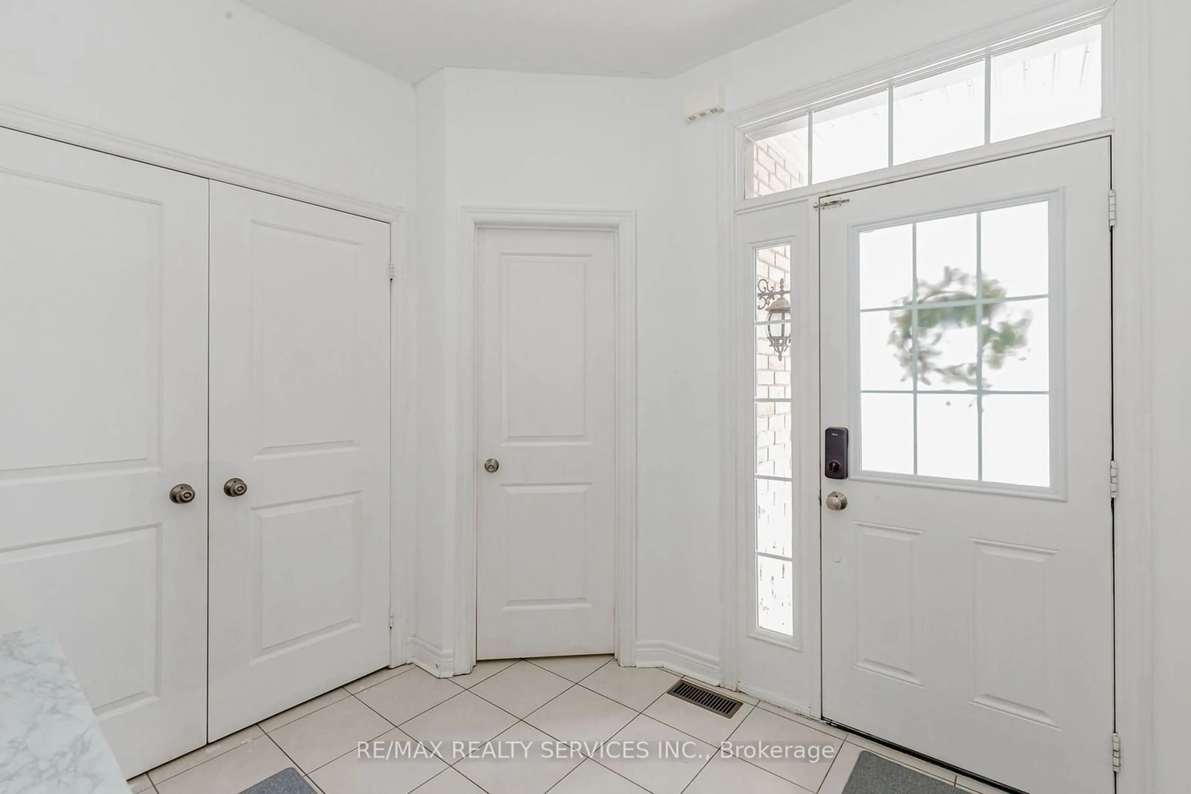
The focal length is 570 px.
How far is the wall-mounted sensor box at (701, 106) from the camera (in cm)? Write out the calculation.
Endpoints: (682, 110), (723, 97)
Actual span ≈ 17.9 cm
Span in the image = √((723 − 682)² + (110 − 97)²) = 43 px
Distance = focal length × actual span ÷ span in the image = 570 × 17.9 ÷ 43 = 237.3 cm
